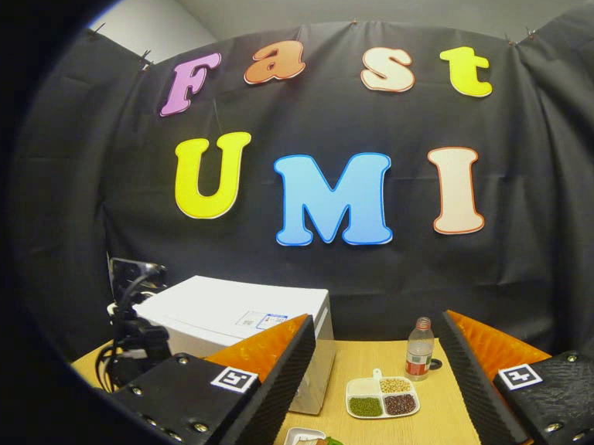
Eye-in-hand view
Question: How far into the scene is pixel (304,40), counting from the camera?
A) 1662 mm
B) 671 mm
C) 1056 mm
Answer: B

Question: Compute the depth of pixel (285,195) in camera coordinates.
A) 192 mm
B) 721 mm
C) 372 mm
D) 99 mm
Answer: B

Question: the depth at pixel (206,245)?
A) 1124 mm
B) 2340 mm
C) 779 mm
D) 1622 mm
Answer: C

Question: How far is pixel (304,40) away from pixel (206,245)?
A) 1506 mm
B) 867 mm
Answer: B

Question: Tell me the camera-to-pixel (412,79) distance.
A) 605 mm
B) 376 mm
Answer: A

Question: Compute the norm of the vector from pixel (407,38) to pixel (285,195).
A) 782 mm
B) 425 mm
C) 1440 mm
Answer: A

